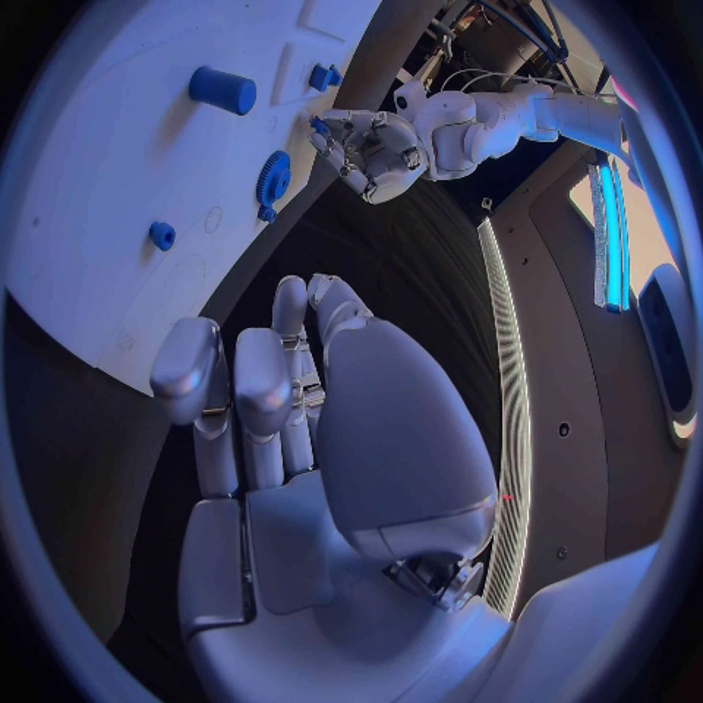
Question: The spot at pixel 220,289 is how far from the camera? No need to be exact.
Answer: 10 inches

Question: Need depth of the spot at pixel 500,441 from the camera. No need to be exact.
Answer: 50 inches

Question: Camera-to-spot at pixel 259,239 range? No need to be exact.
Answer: 12 inches

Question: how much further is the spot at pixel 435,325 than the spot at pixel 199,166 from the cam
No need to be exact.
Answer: 39 inches

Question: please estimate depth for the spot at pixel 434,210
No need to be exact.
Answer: 63 inches

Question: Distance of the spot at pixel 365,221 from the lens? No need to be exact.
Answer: 38 inches

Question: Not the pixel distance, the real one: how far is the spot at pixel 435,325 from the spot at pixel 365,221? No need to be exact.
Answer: 24 inches

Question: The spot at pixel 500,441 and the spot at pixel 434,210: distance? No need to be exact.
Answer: 70 inches

